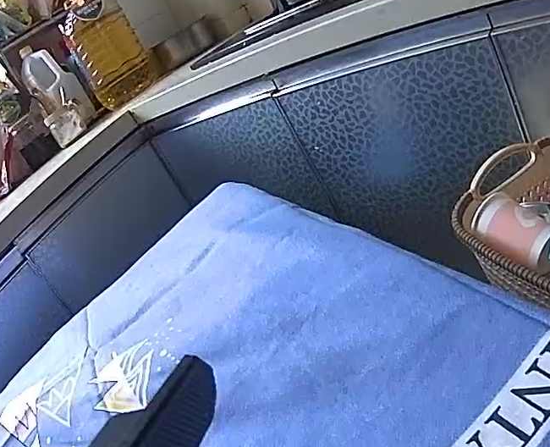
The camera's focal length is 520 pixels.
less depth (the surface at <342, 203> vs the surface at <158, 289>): surface at <158, 289>
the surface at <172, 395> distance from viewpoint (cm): 10.6
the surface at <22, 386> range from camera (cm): 53.5
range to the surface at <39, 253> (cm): 92.3
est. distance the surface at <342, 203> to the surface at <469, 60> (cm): 37.6
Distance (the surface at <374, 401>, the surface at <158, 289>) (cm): 29.5
